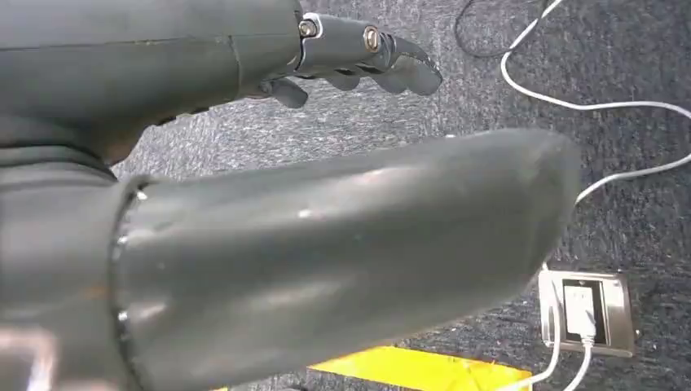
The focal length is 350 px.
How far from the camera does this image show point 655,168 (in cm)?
50.9

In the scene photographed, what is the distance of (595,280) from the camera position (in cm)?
49.4

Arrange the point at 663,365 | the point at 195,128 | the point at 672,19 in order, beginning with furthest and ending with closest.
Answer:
the point at 195,128, the point at 672,19, the point at 663,365

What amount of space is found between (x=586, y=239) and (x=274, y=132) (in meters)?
0.59

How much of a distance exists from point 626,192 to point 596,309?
18.0 cm

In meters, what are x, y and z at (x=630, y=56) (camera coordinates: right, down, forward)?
(0.460, -0.233, 0.570)

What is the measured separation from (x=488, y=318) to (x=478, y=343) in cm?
3.9

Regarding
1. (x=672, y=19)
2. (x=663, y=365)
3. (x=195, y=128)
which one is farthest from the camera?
(x=195, y=128)

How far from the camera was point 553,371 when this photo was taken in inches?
18.73

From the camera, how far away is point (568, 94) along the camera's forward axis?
58.0 centimetres

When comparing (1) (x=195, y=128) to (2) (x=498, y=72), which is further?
(1) (x=195, y=128)

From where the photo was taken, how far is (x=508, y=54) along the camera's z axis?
2.085 ft

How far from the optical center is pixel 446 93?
0.66 meters

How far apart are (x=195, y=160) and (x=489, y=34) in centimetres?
66.8

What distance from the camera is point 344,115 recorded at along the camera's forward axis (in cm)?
69.8

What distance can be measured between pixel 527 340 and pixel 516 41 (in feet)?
1.69

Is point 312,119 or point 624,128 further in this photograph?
point 312,119

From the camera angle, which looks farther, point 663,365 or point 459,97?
point 459,97

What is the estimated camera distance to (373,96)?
2.273 feet

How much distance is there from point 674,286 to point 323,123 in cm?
60.8

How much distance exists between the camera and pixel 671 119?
522 millimetres

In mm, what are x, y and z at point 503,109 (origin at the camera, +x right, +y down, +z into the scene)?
(266, -155, 611)

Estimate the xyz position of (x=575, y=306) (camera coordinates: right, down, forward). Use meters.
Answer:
(0.318, 0.156, 0.491)
